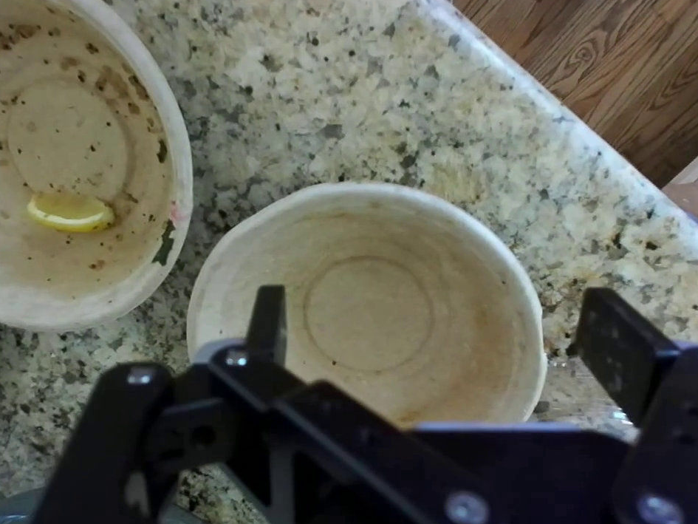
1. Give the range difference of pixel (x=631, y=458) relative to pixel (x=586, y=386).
-29.7 cm
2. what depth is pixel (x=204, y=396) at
11.1 cm
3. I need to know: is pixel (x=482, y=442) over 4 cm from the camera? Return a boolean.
True
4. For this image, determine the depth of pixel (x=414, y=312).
36.3 cm
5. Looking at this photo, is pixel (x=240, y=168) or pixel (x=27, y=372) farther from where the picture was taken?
Pixel (x=27, y=372)
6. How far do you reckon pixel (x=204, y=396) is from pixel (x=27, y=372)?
39.1 cm
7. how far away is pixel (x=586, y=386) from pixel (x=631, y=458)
32.6 cm
